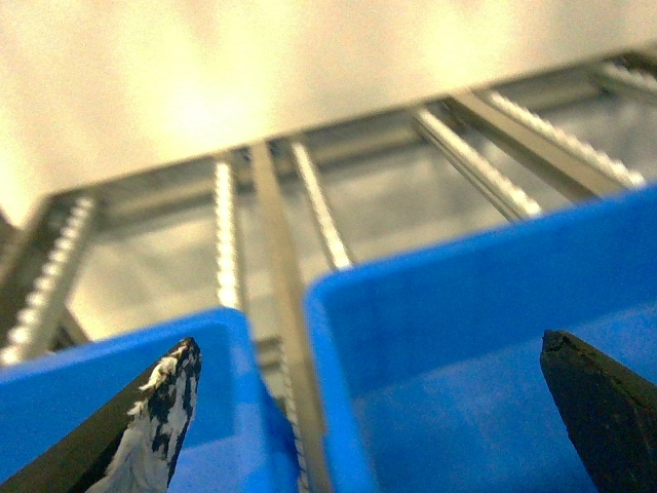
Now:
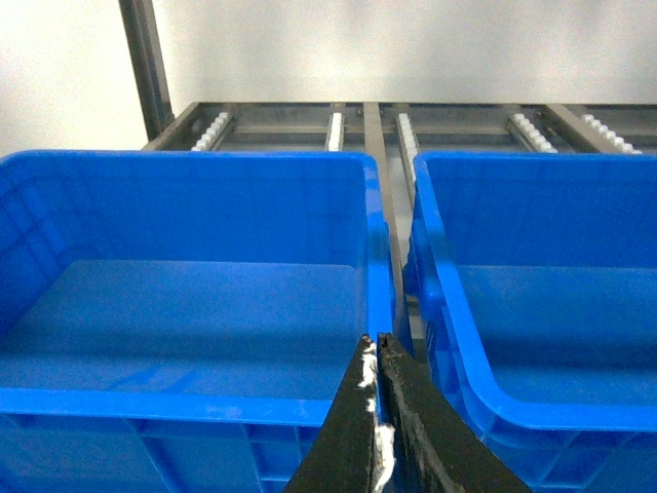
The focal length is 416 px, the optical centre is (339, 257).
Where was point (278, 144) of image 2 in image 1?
[164, 215]
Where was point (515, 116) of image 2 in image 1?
[421, 115]
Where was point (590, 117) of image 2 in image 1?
[498, 96]
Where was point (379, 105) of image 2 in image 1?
[267, 143]
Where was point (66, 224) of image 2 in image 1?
out of view
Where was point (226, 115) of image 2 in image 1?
[88, 201]
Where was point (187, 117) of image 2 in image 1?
[34, 221]
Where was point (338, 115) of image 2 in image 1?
[223, 166]
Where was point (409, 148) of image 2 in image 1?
[313, 192]
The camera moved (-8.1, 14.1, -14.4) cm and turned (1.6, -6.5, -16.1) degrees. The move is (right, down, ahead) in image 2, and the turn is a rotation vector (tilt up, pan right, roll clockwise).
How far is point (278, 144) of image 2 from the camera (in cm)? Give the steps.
Match in image 1: (164, 215)
Lens distortion: small
With the camera's turn undone = (164, 215) rotated by (-1.6, 6.5, 16.1) degrees = (233, 189)
Disparity in x = 233 − 278 = -45 px
Pixels from centre = 233 − 339 = -106 px
Depth = (focal length × move right − pixels from centre × move ahead) ÷ disparity = (416 × (-8.1) − (-106) × (-14.4)) ÷ (-45) = (-3369.6 − 1526.4) ÷ (-45) = -4896 ÷ (-45) = 108.8 cm
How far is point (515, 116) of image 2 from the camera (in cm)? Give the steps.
Match in image 1: (421, 115)
Lens distortion: small
With the camera's turn undone = (421, 115) rotated by (-1.6, 6.5, 16.1) degrees = (506, 159)
Disparity in y = 159 − 116 = 43 px
Pixels from centre = 159 − 257 = -98 px
Depth = (focal length × move down − pixels from centre × move ahead) ÷ disparity = (416 × 14.1 − (-98) × (-14.4)) ÷ 43 = (5865.6 − 1411.2) ÷ 43 = 4454.4 ÷ 43 = 103.6 cm
